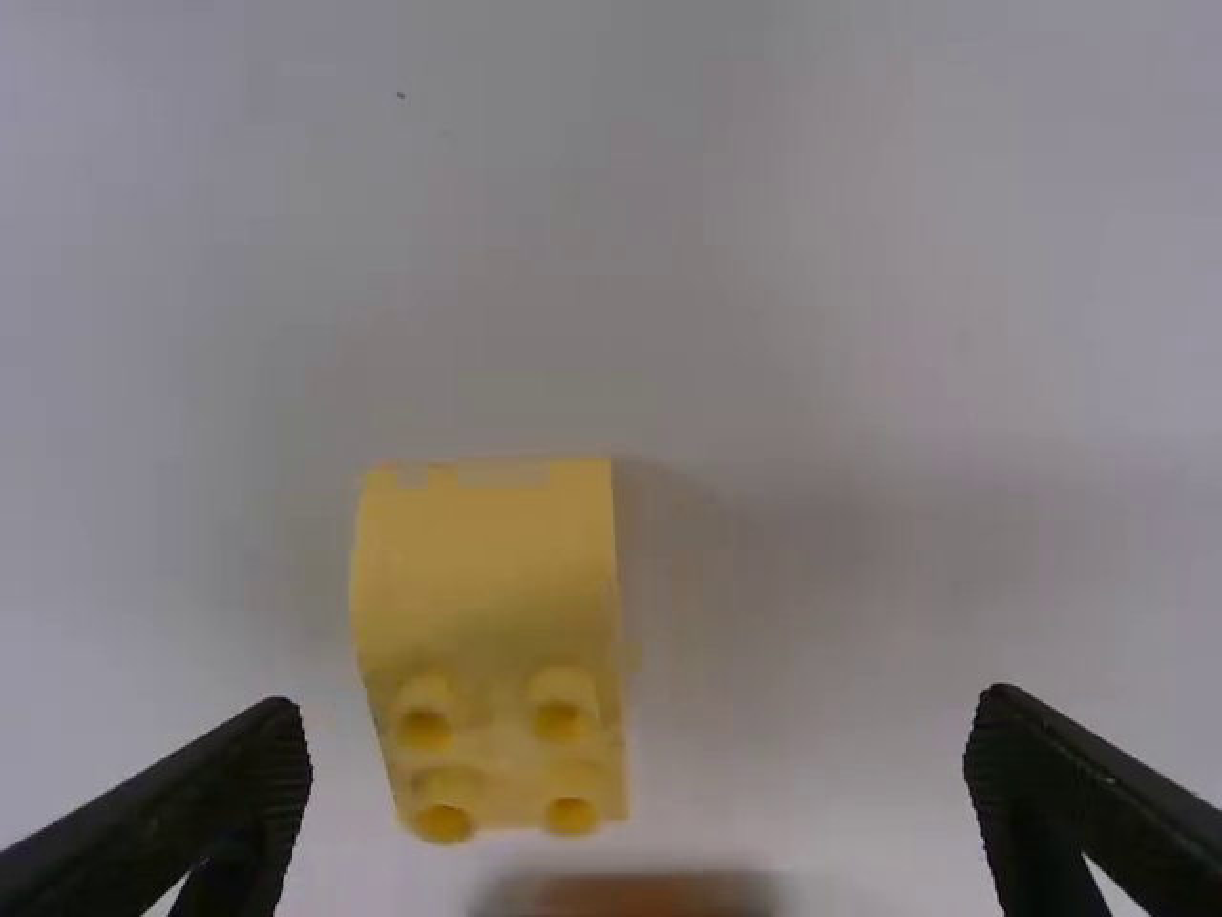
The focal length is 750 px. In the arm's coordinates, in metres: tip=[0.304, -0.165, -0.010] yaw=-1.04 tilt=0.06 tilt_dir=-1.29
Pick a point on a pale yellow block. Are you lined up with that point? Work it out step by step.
Pale yellow block: at (485, 606)
Where the gripper would land: (630, 725)
Error right in the image ~ -0.017 m
Error up in the image ~ 0.018 m
Image right, in the arm's axes = (cos(yaw), sin(yaw)) = (cos(-1.04), sin(-1.04)) = (0.506, -0.862)
Image up, in the arm's axes = (-sin(yaw), cos(yaw)) = (0.862, 0.506)
Move = error right * image right + error up * image up = -0.017 * (0.506, -0.862) + 0.018 * (0.862, 0.506) = (0.007, 0.024) m
Goal = tip + move = (0.304, -0.165) + (0.007, 0.024) = (0.311, -0.141) m
Distance to move = sqrt(0.007**2 + 0.024**2) = 0.025 m
Lined up (within 0.02 m)? 0.025 >= 0.02, so no
